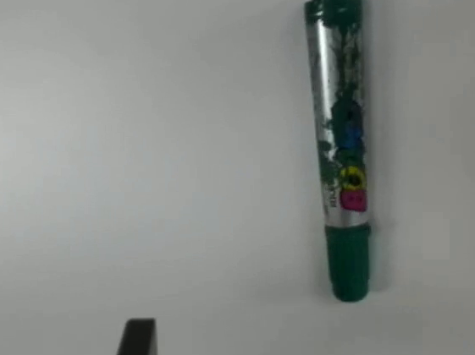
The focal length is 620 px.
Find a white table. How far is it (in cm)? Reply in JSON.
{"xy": [19, 190], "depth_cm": 30.7}
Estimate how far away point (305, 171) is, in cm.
25.4
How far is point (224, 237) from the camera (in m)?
0.278
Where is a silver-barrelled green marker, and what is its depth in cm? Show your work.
Pixel: (340, 132)
Edge pixels: (317, 142), (366, 141)
Span in the image = √((366 − 317)² + (142 − 141)²) = 49 px
Actual span ≈ 1.8 cm
Distance = focal length × actual span ÷ span in the image = 620 × 1.8 ÷ 49 = 22.8 cm
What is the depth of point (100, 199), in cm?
29.3
